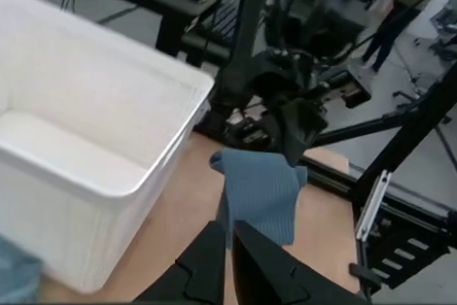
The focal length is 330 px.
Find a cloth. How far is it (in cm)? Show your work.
Position in the image: (264, 183)
Edges: (221, 198), (297, 194)
Size in the image = √((297 - 221)² + (198 - 194)²) = 76 px
True size ≈ 8.7 cm
Depth = focal length × true size / size in the image = 330 × 8.7 / 76 = 37.8 cm
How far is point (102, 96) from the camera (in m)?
0.571
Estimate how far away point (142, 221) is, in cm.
49.6
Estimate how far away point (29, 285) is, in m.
0.374
